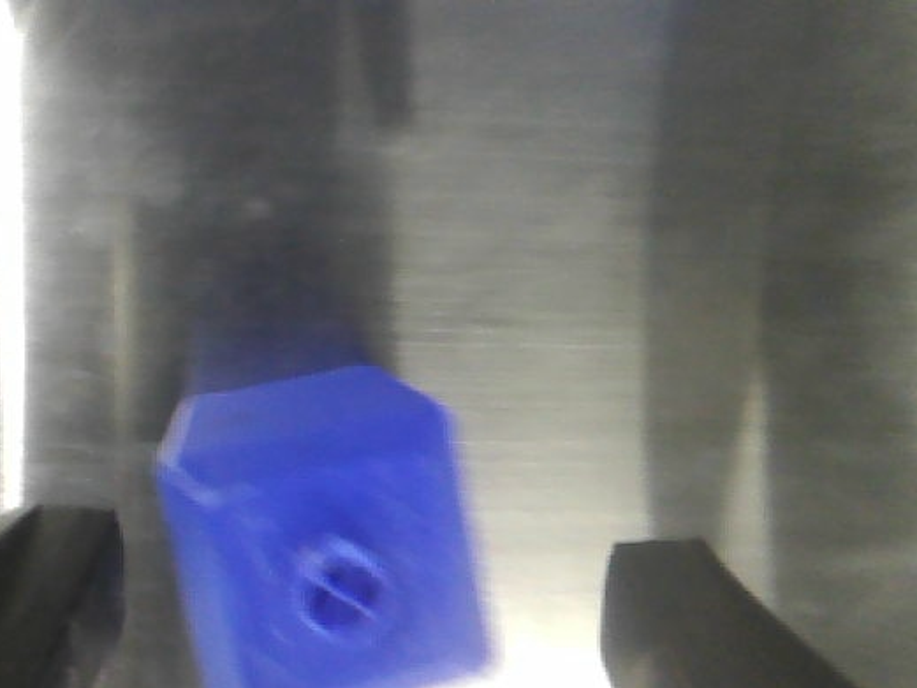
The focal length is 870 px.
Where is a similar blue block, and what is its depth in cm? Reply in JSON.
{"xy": [308, 491], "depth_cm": 11.7}
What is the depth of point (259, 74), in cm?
17.9
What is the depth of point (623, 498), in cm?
20.1
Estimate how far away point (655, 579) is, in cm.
10.2
